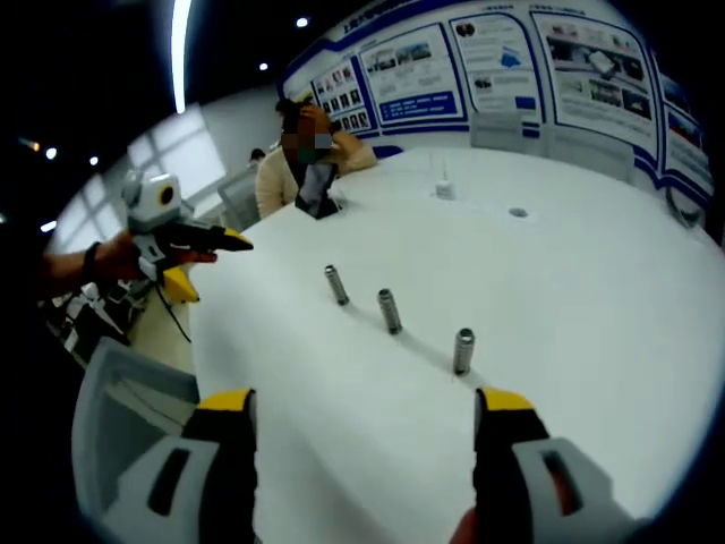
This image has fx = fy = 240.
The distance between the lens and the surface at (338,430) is 0.184 m.
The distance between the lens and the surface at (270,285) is 0.402 m.
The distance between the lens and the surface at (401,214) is 0.477 m.
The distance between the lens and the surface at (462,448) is 0.143 m.
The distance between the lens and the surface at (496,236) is 0.340 m.
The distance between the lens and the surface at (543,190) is 0.432 m.
